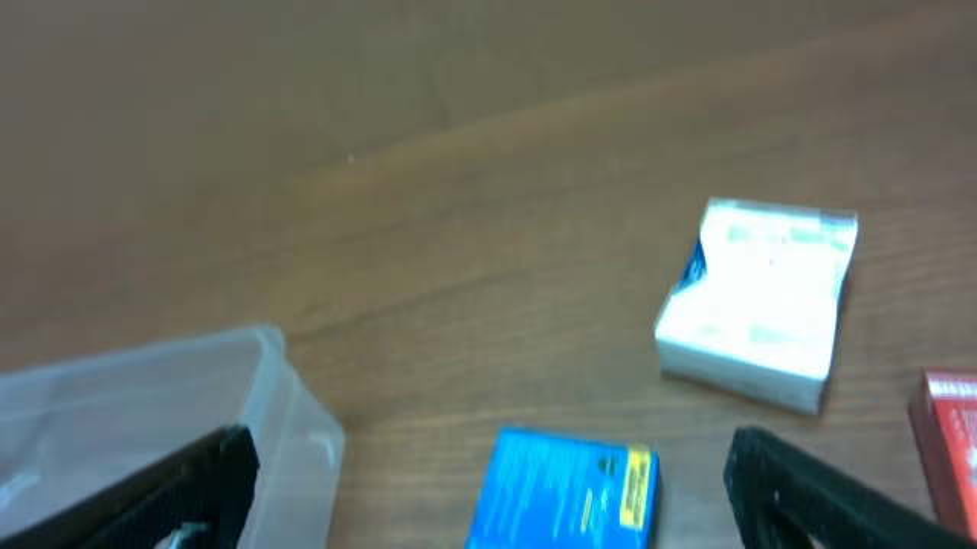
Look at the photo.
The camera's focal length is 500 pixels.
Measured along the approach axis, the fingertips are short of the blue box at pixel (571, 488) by 9.7cm.
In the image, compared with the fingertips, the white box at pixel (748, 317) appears higher.
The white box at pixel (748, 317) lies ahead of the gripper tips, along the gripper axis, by 15.1cm.
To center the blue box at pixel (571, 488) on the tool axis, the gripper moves 4.1cm right and 11.7cm down.
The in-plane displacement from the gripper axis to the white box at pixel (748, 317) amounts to 13.6cm right and 5.6cm down.
